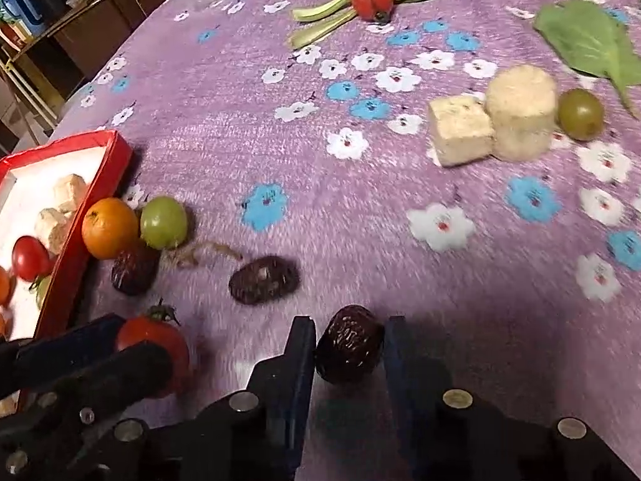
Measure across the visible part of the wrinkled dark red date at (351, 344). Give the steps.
Real size: about 2.8 cm
Edge pixels: (331, 383), (370, 310)
Size in pixels = sqrt((370 - 331)^2 + (383 - 310)^2) = 83 px
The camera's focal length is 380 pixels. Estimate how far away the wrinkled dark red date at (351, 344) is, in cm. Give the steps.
Distance from the camera = focal length * real size / size in pixels = 380 * 2.8 / 83 = 12.8 cm
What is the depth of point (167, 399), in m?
0.14
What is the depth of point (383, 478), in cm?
11.0
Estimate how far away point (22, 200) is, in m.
0.26
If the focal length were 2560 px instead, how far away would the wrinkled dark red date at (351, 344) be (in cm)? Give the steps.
Distance from the camera = focal length * real size / size in pixels = 2560 * 2.8 / 83 = 86.4 cm
